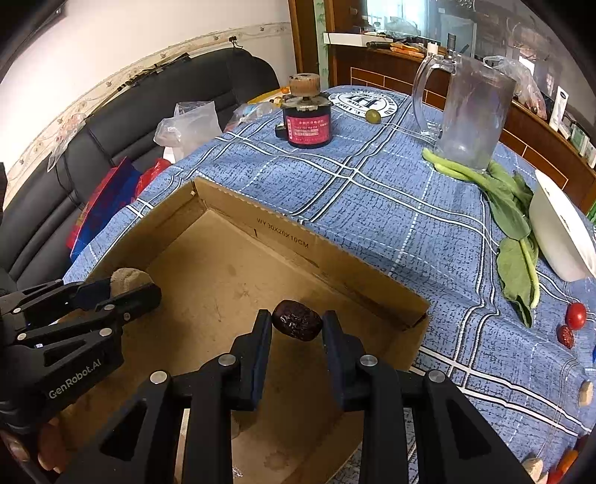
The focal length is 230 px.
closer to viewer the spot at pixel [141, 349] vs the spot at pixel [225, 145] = spot at pixel [141, 349]
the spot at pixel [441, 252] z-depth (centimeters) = 15.5
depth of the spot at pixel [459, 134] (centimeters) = 18.3
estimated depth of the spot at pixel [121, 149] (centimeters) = 64.4
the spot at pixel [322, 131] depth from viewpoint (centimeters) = 23.6
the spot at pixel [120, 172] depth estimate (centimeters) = 47.1
